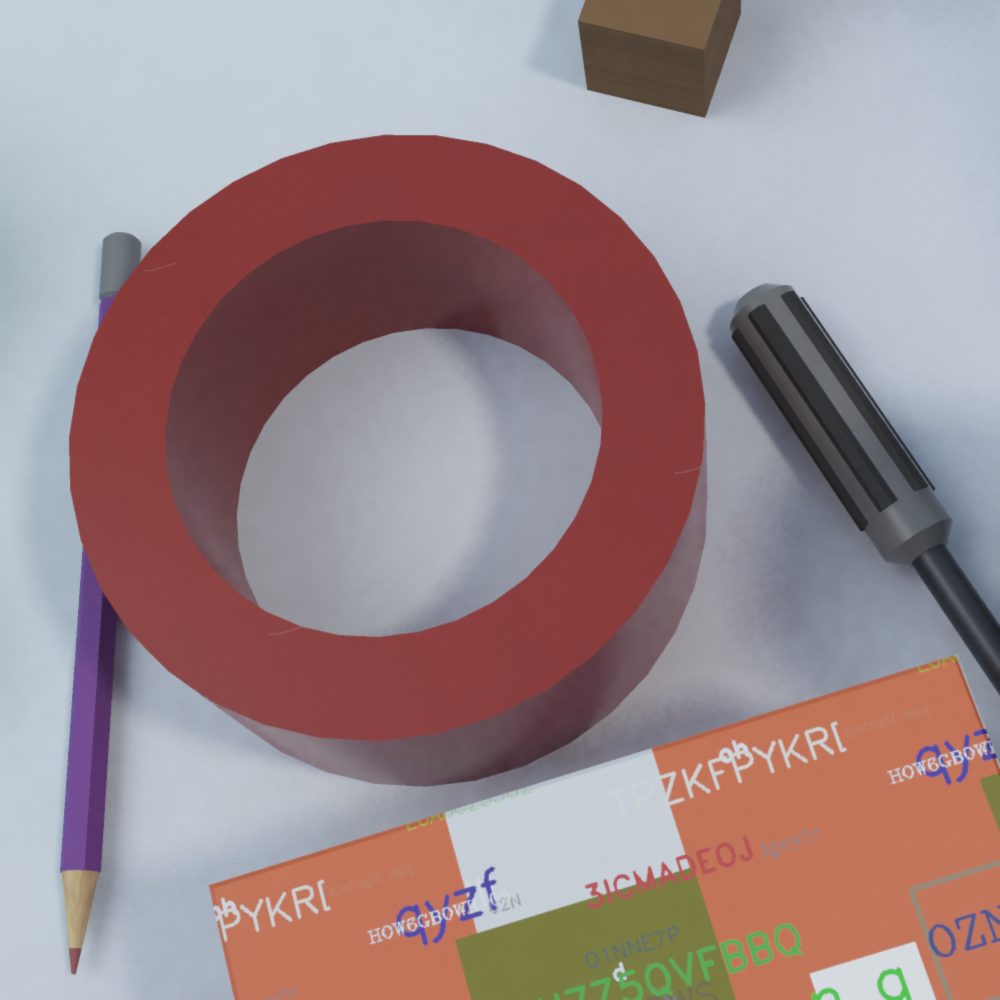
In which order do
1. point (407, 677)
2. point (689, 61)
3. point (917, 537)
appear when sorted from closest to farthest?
point (407, 677) < point (917, 537) < point (689, 61)

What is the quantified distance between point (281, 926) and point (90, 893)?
0.089 m

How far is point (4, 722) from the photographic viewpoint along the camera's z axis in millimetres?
343

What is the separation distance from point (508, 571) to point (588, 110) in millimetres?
101

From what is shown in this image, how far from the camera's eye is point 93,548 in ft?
0.985

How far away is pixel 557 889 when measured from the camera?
247 millimetres

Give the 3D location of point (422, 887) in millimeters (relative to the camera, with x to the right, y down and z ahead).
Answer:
(-11, 55, 249)

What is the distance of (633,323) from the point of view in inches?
11.85

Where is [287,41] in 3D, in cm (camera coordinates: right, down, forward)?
(-4.6, -10.0, 38.3)

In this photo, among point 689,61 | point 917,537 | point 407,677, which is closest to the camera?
point 407,677

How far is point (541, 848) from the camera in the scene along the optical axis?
0.249 meters

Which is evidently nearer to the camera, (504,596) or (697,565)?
(504,596)

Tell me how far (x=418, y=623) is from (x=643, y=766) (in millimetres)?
97

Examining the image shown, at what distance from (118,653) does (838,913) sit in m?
0.161

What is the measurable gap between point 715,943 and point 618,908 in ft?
0.046

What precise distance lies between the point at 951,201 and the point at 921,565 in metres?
0.080

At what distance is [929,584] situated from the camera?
32.0 cm

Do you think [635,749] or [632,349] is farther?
[635,749]

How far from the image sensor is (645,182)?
36.3 centimetres

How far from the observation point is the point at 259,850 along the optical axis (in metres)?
0.329

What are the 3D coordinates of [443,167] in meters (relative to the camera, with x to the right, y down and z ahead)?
(-0.010, -0.060, 0.315)

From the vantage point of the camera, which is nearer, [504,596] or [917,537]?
[504,596]

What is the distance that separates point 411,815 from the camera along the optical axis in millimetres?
328
